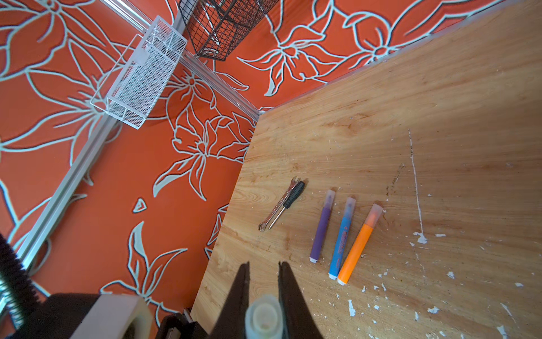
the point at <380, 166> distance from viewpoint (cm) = 34.5
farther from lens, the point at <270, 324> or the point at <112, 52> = point at <112, 52>
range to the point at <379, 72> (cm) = 43.5
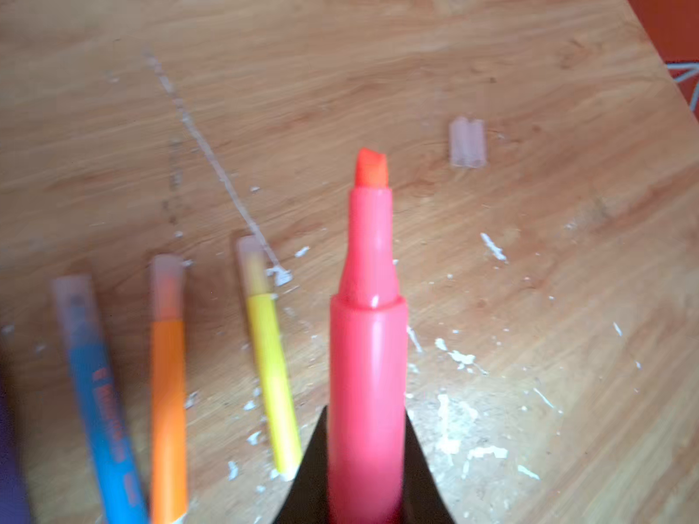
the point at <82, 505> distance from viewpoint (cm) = 15.7
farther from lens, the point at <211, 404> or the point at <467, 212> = point at <467, 212>
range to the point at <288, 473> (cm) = 17.2
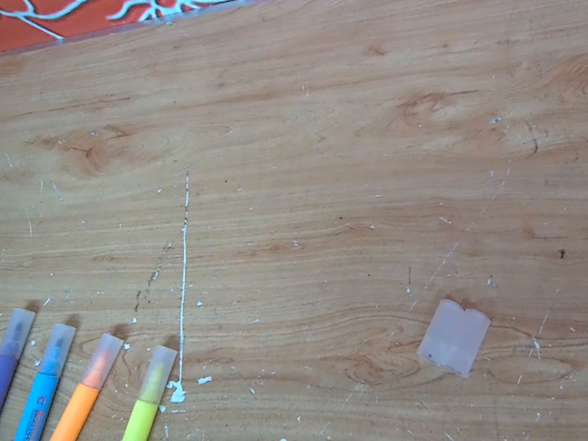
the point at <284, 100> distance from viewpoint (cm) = 38.2
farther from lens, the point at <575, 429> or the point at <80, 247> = point at <80, 247>
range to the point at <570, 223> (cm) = 26.7
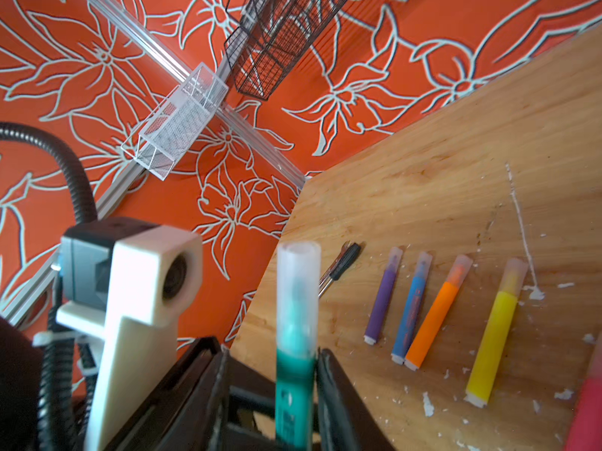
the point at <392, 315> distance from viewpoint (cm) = 35.1
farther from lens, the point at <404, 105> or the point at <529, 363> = point at <404, 105>
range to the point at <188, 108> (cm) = 61.7
